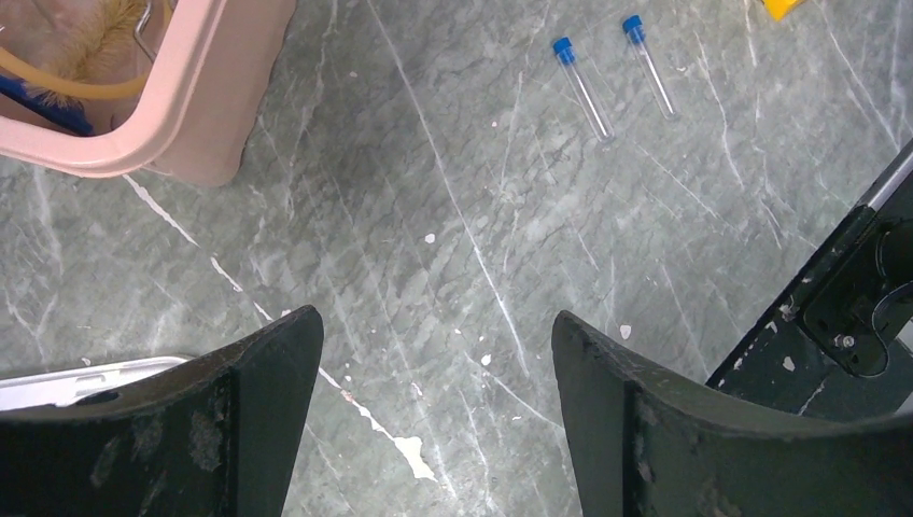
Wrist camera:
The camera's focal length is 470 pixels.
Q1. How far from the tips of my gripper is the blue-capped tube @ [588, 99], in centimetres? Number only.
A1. 27.0

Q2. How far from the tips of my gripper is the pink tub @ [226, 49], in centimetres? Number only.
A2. 17.7

